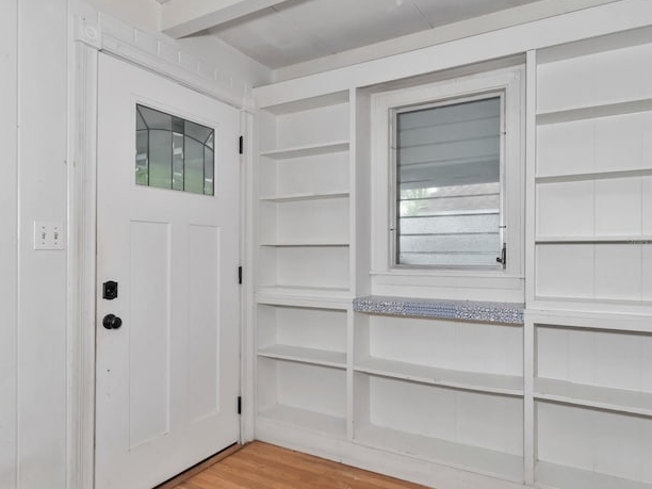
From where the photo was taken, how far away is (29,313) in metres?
1.85

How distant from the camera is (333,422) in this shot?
2915 millimetres

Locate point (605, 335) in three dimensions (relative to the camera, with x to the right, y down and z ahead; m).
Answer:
(1.43, 0.46, 2.27)

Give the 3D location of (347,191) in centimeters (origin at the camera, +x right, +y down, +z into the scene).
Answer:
(14, -33, 275)

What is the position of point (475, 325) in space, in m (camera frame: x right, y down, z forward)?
(0.88, 0.48, 2.61)

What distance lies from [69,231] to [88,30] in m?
0.93

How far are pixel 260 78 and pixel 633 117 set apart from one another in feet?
7.51

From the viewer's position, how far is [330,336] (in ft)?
10.1

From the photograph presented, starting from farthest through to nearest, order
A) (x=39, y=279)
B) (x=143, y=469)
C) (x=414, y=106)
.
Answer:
(x=414, y=106), (x=143, y=469), (x=39, y=279)

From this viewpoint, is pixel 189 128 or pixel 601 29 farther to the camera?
pixel 189 128

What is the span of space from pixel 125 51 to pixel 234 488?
2337mm

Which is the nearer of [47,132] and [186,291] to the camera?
[47,132]

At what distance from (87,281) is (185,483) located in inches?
48.9

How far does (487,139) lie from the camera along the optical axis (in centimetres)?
261

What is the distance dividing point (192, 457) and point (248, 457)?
1.16 feet

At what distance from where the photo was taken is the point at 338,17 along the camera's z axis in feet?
8.39

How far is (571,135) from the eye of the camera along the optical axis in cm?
234

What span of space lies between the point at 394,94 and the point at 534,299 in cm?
150

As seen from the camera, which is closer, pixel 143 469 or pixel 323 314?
pixel 143 469

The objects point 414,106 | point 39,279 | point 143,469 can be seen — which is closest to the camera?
point 39,279

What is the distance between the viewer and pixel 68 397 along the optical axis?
1984 mm

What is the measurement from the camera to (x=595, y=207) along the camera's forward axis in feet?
7.54

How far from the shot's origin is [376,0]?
238cm
